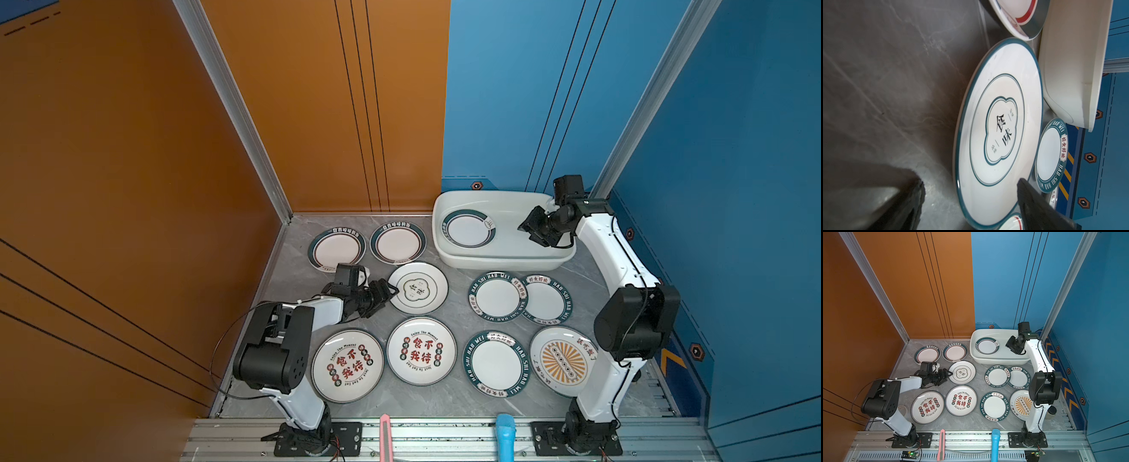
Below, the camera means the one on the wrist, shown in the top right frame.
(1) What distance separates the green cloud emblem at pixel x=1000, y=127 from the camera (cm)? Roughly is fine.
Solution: 17 centimeters.
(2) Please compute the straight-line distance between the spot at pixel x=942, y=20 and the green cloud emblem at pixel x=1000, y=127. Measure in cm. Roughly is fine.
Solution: That's roughly 12 centimeters.
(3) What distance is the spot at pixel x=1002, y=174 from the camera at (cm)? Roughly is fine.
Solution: I'd say 19 centimeters.
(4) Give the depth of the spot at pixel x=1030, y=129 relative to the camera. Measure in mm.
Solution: Depth: 233 millimeters.
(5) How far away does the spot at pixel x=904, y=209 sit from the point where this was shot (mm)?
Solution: Roughly 65 millimeters.
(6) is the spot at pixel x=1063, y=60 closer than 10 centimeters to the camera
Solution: No
